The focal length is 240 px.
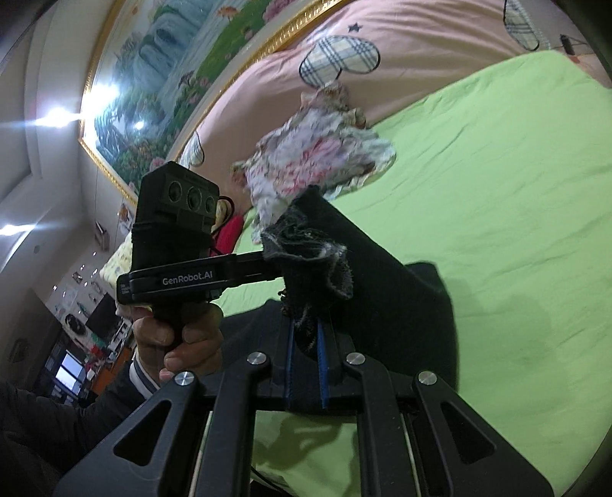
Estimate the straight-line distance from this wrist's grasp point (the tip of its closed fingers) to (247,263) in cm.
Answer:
4.8

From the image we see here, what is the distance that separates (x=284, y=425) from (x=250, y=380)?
0.20 m

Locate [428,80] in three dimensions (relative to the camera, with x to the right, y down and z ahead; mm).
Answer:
(300, -419, 400)

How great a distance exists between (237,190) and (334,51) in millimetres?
569

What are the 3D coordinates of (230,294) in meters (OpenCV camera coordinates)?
(-0.190, 0.106, 0.579)

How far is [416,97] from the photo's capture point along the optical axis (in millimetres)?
438

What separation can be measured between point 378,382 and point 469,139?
1.360 feet

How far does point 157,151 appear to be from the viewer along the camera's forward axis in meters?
1.05

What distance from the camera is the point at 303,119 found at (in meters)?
0.52

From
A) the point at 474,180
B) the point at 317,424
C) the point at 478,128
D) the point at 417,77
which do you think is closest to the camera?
the point at 317,424

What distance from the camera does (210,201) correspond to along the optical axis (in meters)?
0.20

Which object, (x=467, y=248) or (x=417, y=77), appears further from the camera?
(x=417, y=77)

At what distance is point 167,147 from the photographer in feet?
3.33

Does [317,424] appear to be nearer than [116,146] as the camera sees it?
Yes

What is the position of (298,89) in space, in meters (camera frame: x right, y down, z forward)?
(-0.015, -0.425, 0.507)

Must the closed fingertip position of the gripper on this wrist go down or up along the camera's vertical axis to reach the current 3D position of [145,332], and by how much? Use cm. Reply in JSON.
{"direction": "down", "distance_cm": 2.6}

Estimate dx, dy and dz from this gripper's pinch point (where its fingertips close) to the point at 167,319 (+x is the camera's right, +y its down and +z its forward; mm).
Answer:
(-108, 15, 27)

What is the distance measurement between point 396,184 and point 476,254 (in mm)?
241

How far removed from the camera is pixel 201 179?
7.44 inches

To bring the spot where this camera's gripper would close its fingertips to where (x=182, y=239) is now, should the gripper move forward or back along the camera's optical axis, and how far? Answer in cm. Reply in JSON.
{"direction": "forward", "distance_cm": 3.5}

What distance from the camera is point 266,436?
0.21 m

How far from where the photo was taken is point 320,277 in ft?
0.39

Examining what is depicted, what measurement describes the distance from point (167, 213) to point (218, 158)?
667 millimetres

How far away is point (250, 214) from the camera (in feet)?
2.72

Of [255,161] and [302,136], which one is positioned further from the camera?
[255,161]

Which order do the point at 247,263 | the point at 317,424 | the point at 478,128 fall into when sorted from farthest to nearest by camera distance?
the point at 478,128
the point at 317,424
the point at 247,263

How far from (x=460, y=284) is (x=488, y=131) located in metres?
0.29
